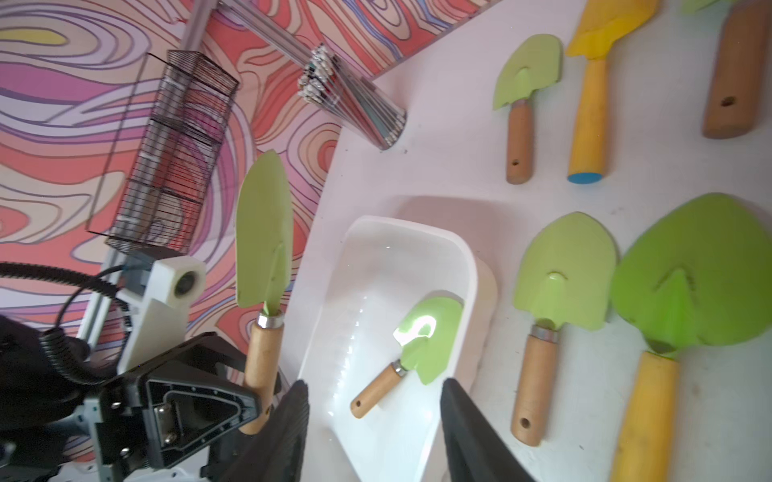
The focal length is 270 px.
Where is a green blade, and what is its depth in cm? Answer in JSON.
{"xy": [263, 209], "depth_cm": 18.5}
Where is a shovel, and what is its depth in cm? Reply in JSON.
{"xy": [569, 260], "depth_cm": 23.6}
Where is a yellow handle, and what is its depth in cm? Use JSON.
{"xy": [641, 459], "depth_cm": 16.4}
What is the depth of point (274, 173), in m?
0.190
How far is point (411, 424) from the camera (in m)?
0.321
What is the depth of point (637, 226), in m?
0.214
